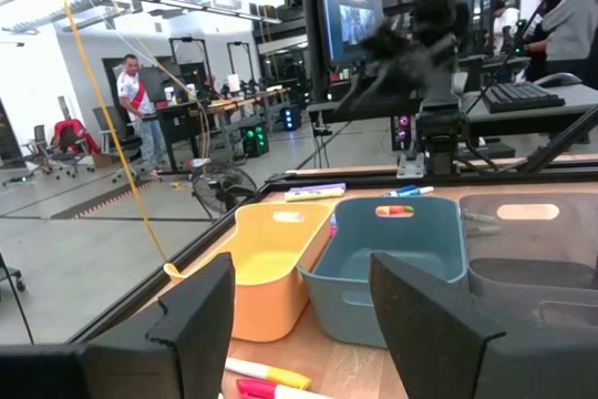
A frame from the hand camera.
- What lateral offset do the fingertips have to make up to be aligned with the teal bin seen at <422, 237>? I need it in inches. Answer in JSON. Use signs: + is right.
- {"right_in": 7.4}
- how far in front of the tool tip is the teal bin seen at <422, 237>, along the approach
I need it in inches. Answer in JSON.
- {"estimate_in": 12.5}
- Along the tool's pointing axis, how far past the tip is the light orange bin seen at <277, 242>? I need it in inches. Answer in JSON.
- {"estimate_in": 14.7}
